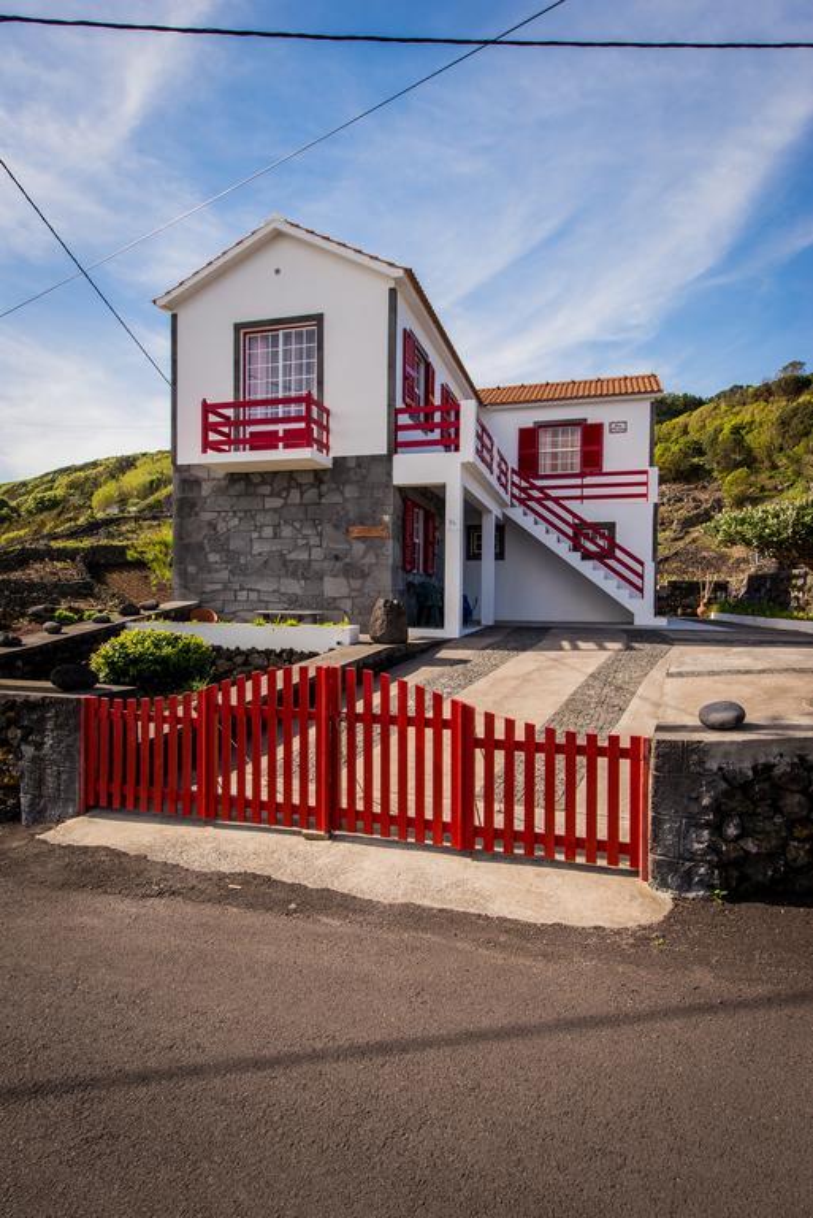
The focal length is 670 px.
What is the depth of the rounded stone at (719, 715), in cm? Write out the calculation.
Opposite edges: (698, 715), (745, 715)
Actual size ≈ 30.2 cm
Apparent size = 745 − 698 = 47 px
Distance from the camera = focal length × actual size / apparent size = 670 × 30.2 / 47 = 430.5 cm
